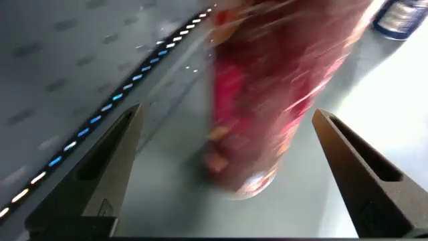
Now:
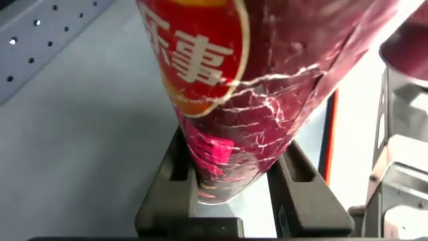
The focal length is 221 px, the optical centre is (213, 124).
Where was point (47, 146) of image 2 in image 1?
[177, 225]
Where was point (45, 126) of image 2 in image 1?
[172, 201]
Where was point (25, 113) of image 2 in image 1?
[151, 184]
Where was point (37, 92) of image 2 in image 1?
[161, 160]
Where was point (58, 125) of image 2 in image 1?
[185, 201]
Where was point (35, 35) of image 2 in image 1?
[162, 102]
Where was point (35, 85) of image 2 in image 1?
[157, 152]
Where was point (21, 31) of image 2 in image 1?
[154, 100]
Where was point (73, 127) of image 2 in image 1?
[200, 205]
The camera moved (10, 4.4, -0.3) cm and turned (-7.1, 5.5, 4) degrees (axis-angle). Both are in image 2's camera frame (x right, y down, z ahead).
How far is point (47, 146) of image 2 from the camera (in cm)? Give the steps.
Same point in image 1: (177, 225)
Lens distortion: small
With the camera's turn undone = (177, 225) rotated by (7.1, -5.5, -4) degrees = (163, 198)
Disparity in x = 163 - 47 = 116 px
Pixels from centre = 163 - 213 = -50 px
Depth = (focal length * move right - pixels from centre * move ahead) / disparity = (221 * 10 - (-50) * (-0.3)) / 116 = (2210 - 15) / 116 = 2195 / 116 = 18.9 cm
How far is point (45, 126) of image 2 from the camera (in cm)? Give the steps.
Same point in image 1: (172, 201)
Lens distortion: small
With the camera's turn undone = (172, 201) rotated by (7.1, -5.5, -4) degrees = (156, 176)
Disparity in x = 156 - 45 = 111 px
Pixels from centre = 156 - 213 = -57 px
Depth = (focal length * move right - pixels from centre * move ahead) / disparity = (221 * 10 - (-57) * (-0.3)) / 111 = (2210 - 17.1) / 111 = 2192.9 / 111 = 19.8 cm
